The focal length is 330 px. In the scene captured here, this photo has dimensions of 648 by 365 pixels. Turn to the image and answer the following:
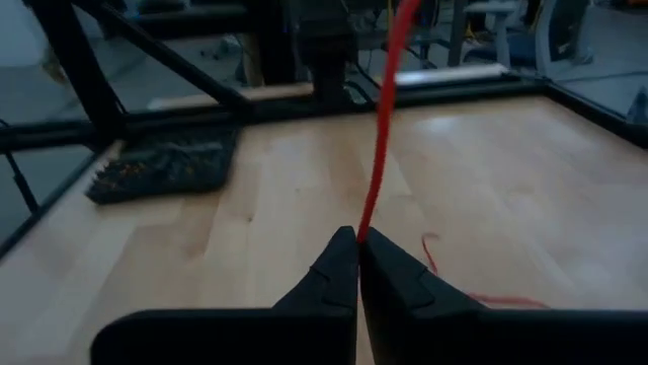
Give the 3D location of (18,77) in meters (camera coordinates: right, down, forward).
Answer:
(-3.626, -1.254, 3.833)

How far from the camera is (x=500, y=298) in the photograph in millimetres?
251

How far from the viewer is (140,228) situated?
0.348m

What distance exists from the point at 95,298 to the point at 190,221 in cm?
10.8

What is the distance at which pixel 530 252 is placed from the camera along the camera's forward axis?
285mm

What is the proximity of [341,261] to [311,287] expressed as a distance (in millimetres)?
15

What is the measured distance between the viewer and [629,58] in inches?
126.40

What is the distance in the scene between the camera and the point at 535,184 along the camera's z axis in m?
0.366

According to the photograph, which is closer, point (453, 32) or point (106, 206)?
point (106, 206)

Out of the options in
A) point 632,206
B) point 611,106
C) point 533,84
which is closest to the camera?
point 632,206

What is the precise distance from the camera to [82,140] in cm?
52.7

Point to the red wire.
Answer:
(367, 219)

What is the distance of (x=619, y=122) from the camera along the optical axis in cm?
43.4

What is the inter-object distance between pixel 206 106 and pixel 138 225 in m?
0.277

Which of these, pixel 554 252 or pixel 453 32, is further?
pixel 453 32

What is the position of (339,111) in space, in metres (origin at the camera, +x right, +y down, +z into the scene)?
(0.022, -0.122, 0.549)

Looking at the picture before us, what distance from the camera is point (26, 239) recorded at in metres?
0.347

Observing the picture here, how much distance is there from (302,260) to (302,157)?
18.3cm
